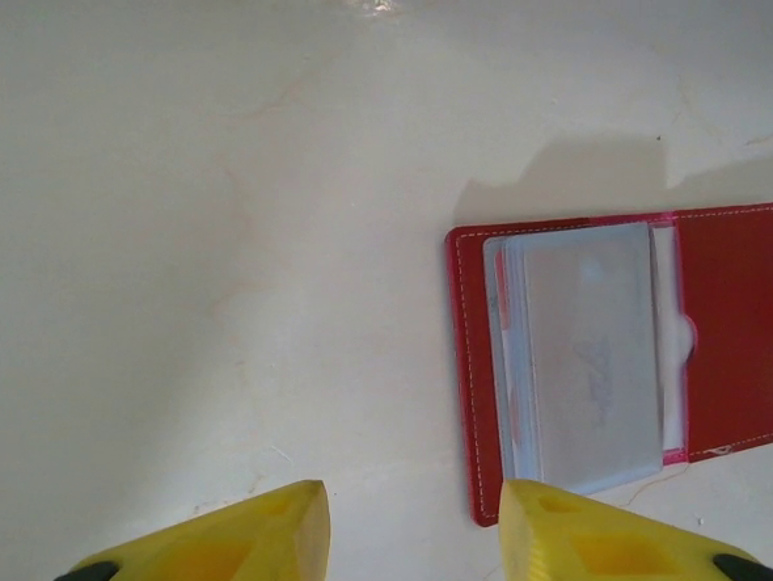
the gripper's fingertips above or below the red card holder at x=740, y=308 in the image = below
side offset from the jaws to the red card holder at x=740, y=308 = right 0.14 metres
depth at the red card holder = 0.21 metres
